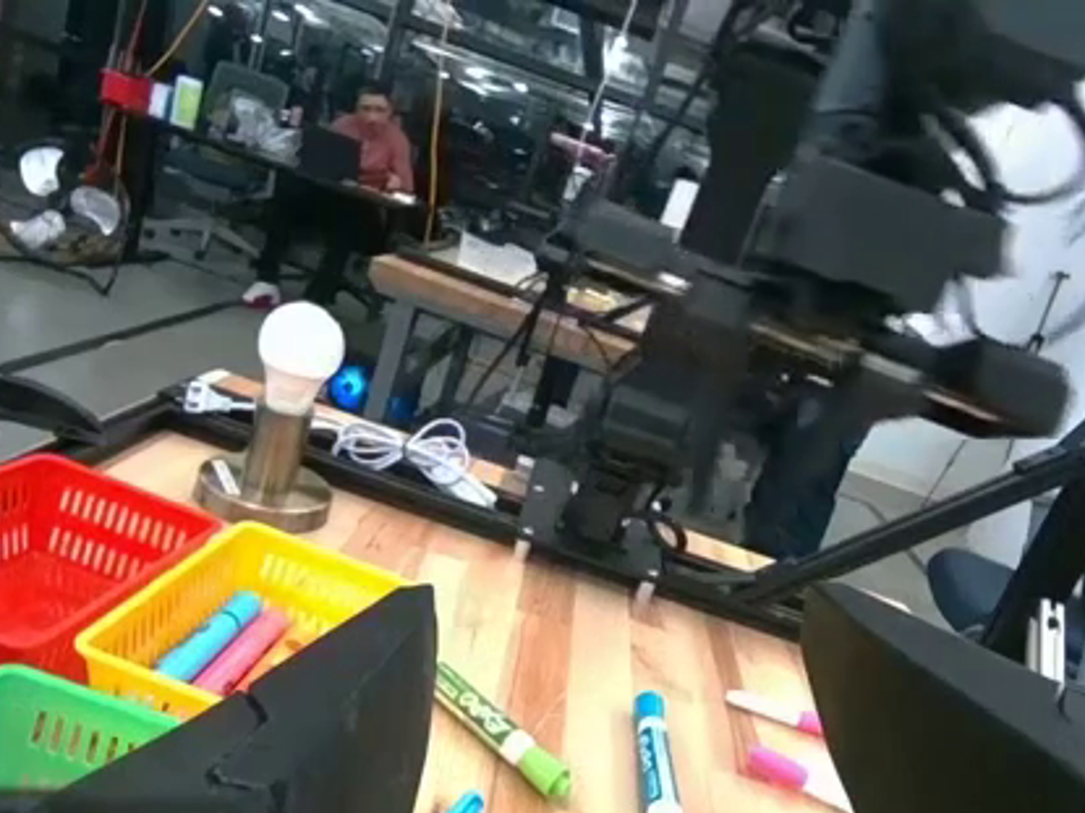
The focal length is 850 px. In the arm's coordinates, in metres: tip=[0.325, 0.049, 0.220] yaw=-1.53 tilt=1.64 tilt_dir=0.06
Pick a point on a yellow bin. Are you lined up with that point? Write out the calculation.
Yellow bin: pixel (312, 584)
Where the gripper would land, going straight down: below the image
Offset right in the image ≈ -0.104 m
Offset up in the image ≈ 0.342 m
Image right, in the arm's axes = (cos(yaw), sin(yaw)) = (cos(-1.53), sin(-1.53)) = (0.041, -0.999)
Image up, in the arm's axes = (-sin(yaw), cos(yaw)) = (0.999, 0.041)
Move = offset right × image right + offset up × image up = -0.104 × (0.041, -0.999) + 0.342 × (0.999, 0.041) = (0.337, 0.118) m
New position = tip + move = (0.325, 0.049) + (0.337, 0.118) = (0.662, 0.167) m
Length of the move = √(0.337² + 0.118²) = 0.357 m
Lined up (within 0.02 m)? 0.357 ≥ 0.02, so no
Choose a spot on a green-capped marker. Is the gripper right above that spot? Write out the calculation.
Green-capped marker: pixel (469, 704)
Where the gripper would land, going straight down: below the image
Offset right in the image ≈ -0.002 m
Offset up in the image ≈ 0.308 m
Image right, in the arm's axes = (cos(yaw), sin(yaw)) = (cos(-1.53), sin(-1.53)) = (0.041, -0.999)
Image up, in the arm's axes = (-sin(yaw), cos(yaw)) = (0.999, 0.041)
Move = offset right × image right + offset up × image up = -0.002 × (0.041, -0.999) + 0.308 × (0.999, 0.041) = (0.308, 0.015) m
New position = tip + move = (0.325, 0.049) + (0.308, 0.015) = (0.633, 0.064) m
Length of the move = √(0.308² + 0.015²) = 0.308 m
Lined up (within 0.02 m)? 0.308 ≥ 0.02, so no
